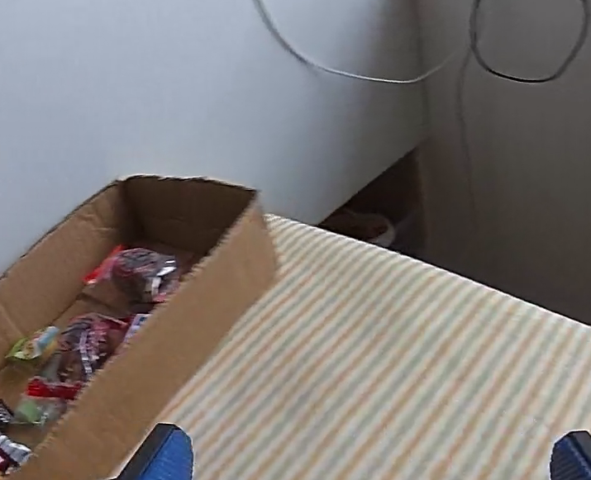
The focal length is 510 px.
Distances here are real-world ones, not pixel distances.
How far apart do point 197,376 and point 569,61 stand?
0.53 metres

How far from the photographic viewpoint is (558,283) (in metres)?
0.70

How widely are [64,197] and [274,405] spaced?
0.26m

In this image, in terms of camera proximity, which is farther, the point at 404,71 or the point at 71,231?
the point at 404,71

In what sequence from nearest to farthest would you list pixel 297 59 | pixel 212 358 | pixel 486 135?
1. pixel 212 358
2. pixel 297 59
3. pixel 486 135

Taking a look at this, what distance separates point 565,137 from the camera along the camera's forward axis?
0.57 meters

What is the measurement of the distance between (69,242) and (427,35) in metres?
0.53

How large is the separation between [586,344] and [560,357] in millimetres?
20

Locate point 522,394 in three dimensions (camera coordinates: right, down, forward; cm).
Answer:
(11.8, 7.9, 23.8)

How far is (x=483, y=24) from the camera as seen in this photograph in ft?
1.90

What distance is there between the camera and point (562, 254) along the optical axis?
0.67 meters

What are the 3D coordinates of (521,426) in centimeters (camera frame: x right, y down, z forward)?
(11.1, 9.2, 22.2)

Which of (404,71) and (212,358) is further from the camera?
(404,71)

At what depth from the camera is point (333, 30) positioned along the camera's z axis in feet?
1.84

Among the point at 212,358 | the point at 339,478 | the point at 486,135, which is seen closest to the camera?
the point at 339,478

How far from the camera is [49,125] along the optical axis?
36.8cm

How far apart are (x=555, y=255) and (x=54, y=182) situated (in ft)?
2.13

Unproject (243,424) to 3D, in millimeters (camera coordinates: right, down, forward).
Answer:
(-30, 100, 266)

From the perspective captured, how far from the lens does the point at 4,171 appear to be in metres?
0.35

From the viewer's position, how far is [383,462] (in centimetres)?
22.8

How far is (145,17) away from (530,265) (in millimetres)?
629

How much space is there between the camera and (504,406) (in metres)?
0.23

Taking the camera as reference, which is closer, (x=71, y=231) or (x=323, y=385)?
(x=323, y=385)
